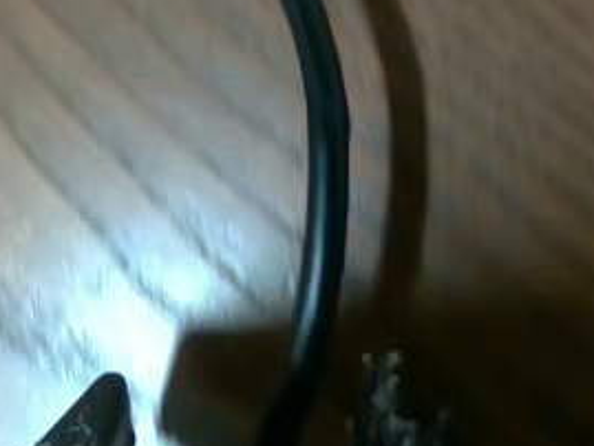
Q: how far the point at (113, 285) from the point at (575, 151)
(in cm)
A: about 6.7 centimeters
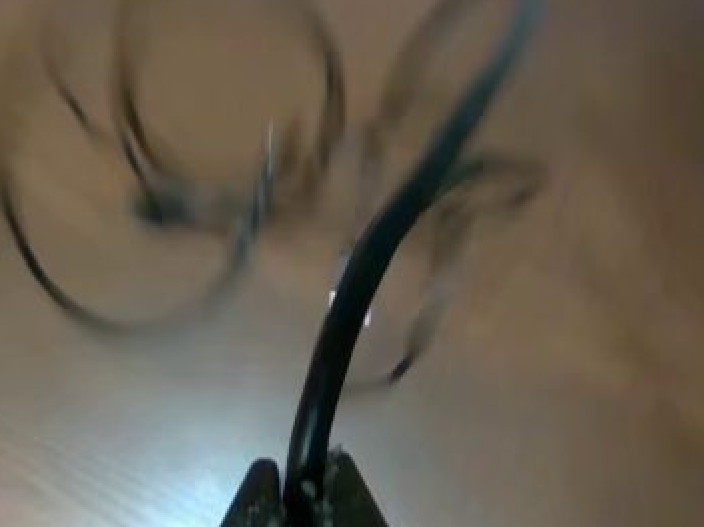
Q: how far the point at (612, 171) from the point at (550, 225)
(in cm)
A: about 4.4 centimeters
